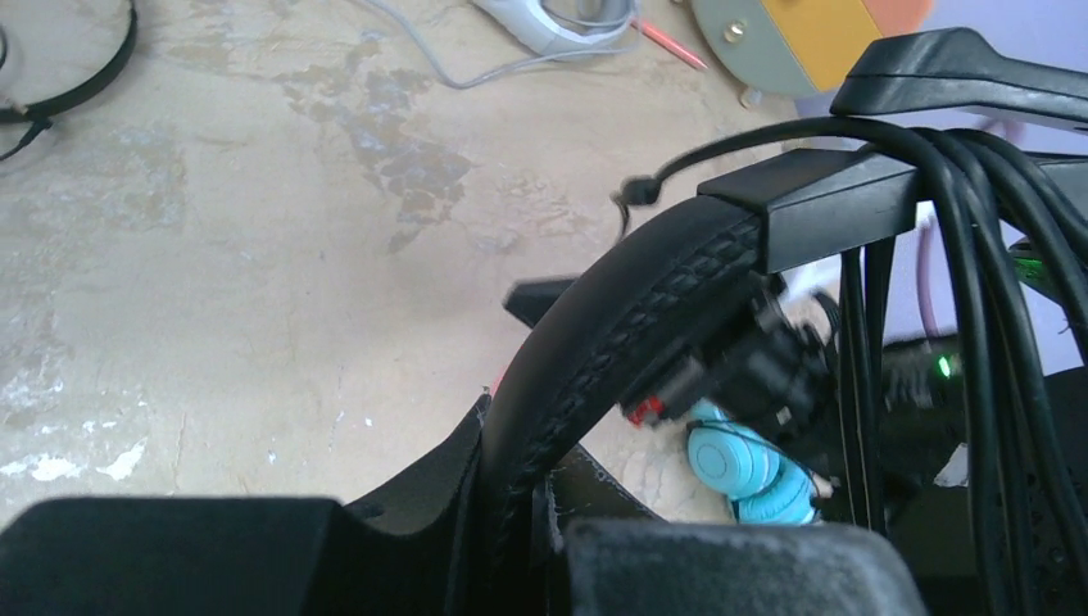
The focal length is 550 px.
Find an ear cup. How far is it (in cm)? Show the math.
Position in the image: (734, 465)
Opposite edges: (689, 439), (771, 480)
Span in the image = √((771 - 689)² + (480 - 439)²) = 92 px
True span ≈ 8.3 cm
Distance from the camera = focal length × true span / span in the image = 550 × 8.3 / 92 = 49.6 cm
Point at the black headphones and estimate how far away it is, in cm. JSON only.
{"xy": [35, 112], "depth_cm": 35.8}
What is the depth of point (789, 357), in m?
0.27
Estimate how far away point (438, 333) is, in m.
0.47
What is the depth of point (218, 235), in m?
0.41
